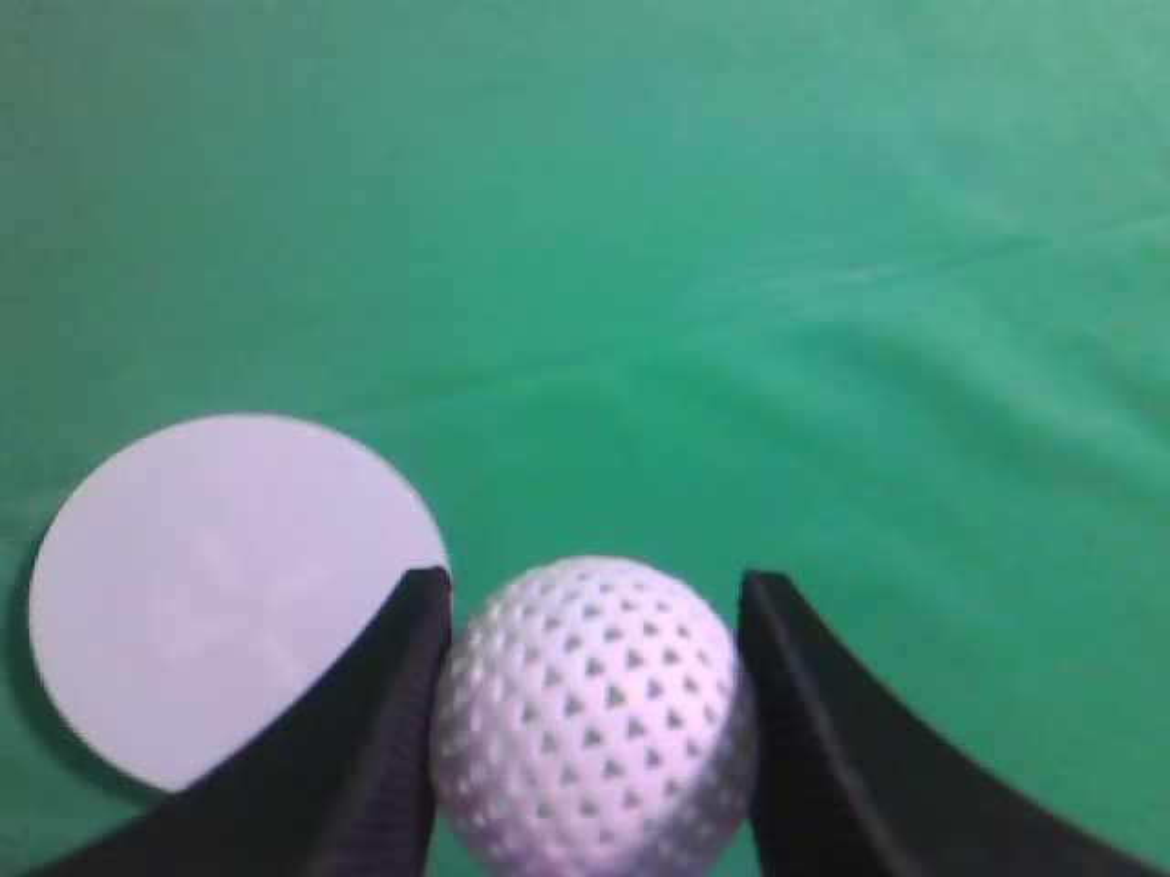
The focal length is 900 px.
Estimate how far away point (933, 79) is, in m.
0.276
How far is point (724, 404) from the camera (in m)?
0.279
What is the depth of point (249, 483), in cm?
26.9
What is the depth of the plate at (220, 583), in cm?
25.9
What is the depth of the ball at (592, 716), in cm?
9.8
